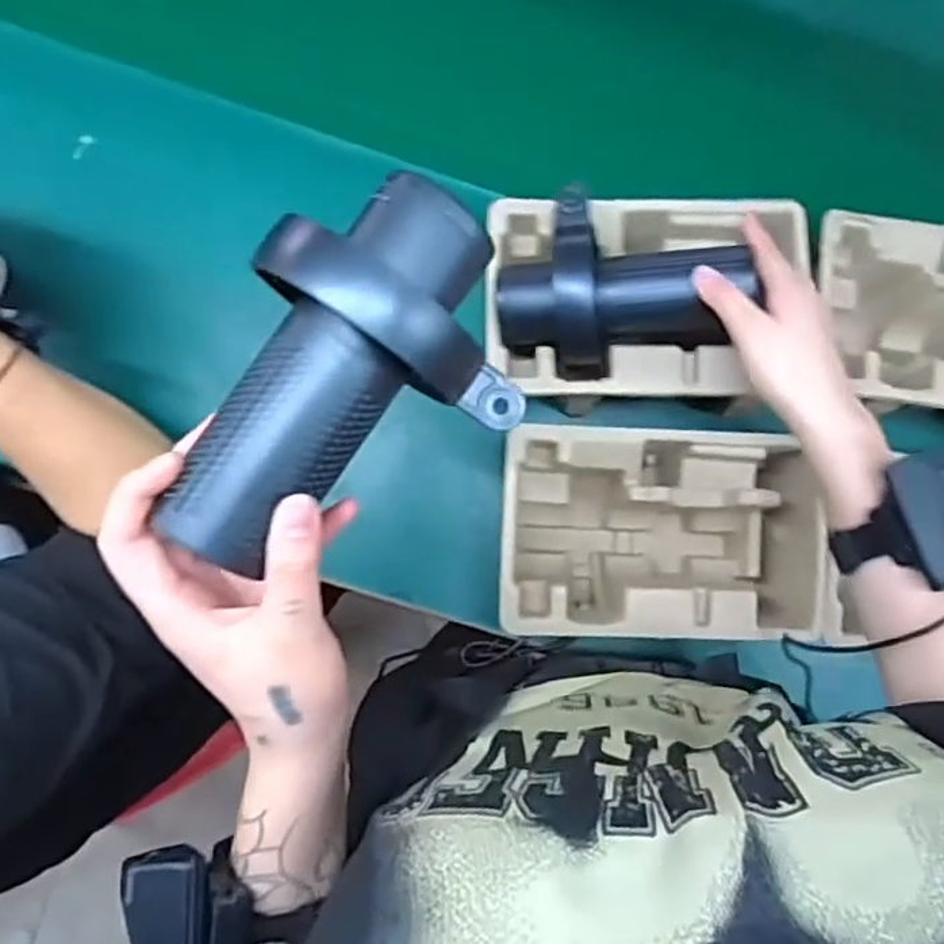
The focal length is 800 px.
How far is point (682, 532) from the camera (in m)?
0.54
